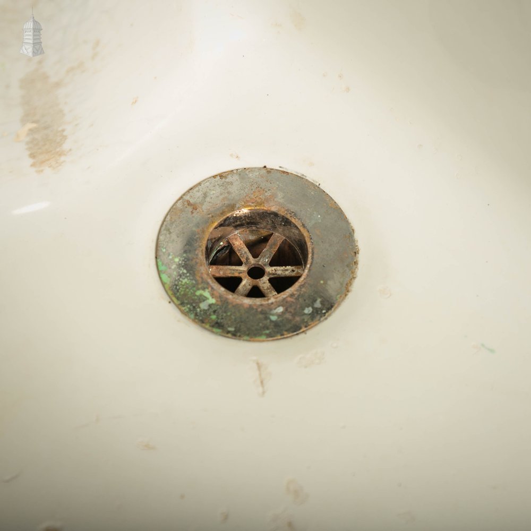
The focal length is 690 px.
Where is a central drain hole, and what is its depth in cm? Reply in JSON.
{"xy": [256, 253], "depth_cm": 28.7}
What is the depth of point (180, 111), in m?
0.28
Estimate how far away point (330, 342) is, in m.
0.23
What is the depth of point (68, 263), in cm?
24.0
